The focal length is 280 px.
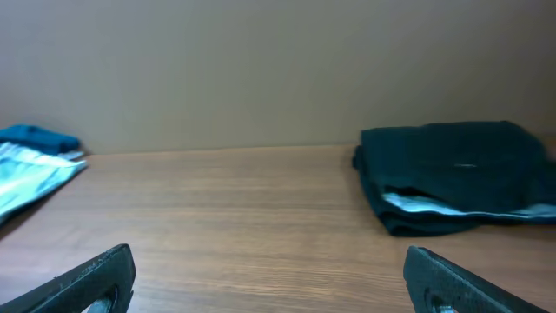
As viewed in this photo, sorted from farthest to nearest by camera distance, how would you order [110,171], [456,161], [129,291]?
1. [110,171]
2. [456,161]
3. [129,291]

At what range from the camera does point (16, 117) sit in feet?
2.34

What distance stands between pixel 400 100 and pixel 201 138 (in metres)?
0.44

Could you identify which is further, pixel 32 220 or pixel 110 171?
pixel 110 171

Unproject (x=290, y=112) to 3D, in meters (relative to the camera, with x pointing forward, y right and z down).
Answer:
(0.600, 0.032, -0.091)

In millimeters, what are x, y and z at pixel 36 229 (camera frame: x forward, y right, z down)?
(459, -394, 122)

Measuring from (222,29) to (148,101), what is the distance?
0.793ft

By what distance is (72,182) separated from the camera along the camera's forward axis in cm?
60.5

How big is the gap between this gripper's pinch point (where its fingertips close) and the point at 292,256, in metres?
0.27

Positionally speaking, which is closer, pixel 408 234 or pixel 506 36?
pixel 408 234

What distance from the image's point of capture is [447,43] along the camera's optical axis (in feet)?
1.61

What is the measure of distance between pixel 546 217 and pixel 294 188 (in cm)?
32.2

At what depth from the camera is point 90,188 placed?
57.0cm

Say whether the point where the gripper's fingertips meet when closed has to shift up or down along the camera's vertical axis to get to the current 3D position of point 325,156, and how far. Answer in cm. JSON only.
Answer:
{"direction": "up", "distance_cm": 3.2}

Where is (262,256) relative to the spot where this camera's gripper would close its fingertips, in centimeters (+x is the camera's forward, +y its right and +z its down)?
(25.4, -1.5, 9.1)

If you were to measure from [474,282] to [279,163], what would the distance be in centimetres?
49.9

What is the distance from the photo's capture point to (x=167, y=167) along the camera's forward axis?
2.016ft

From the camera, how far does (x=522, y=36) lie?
1.544 ft

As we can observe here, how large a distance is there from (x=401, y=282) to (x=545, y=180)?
0.24 metres

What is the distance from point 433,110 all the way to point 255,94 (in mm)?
357

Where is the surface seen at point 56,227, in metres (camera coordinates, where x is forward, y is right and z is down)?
(0.460, -0.360, 0.118)

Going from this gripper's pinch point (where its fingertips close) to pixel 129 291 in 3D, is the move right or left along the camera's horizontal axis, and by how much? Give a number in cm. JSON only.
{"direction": "left", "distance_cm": 4.8}

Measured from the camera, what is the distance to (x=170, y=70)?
0.59 metres

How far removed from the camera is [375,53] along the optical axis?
20.31 inches

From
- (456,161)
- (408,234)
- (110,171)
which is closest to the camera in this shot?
(408,234)

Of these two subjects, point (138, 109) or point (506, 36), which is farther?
point (138, 109)

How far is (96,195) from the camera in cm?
54.1
